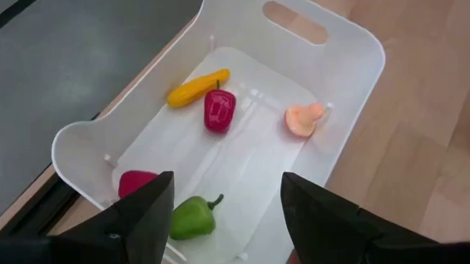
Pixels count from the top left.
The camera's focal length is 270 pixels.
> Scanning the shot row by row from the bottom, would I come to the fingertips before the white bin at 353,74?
yes
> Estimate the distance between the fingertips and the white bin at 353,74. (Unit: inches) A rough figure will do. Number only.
6
